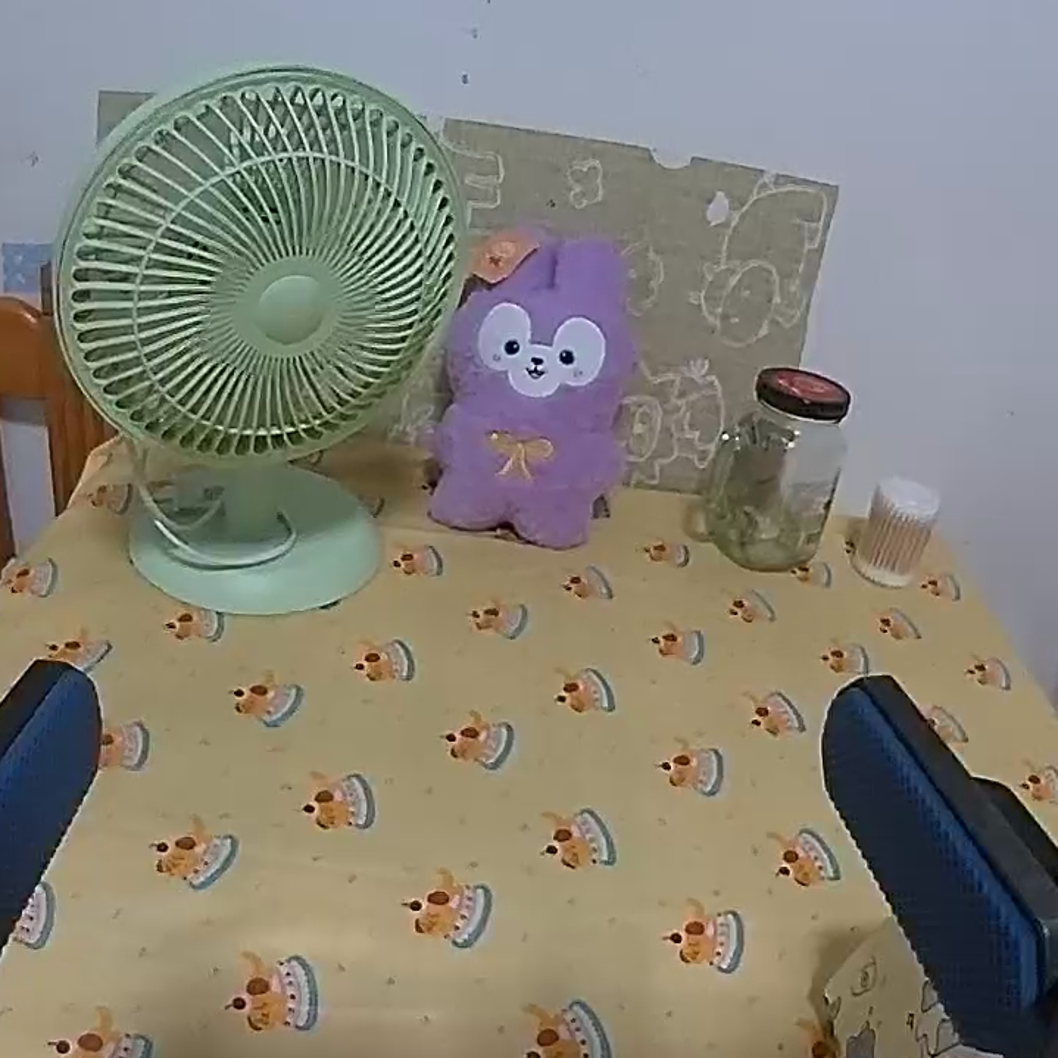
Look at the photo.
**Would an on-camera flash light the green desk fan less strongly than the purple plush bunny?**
No

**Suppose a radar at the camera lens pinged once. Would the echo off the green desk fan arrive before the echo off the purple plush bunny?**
Yes

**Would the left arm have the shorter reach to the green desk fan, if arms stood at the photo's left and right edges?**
Yes

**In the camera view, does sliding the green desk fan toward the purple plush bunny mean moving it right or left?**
Right

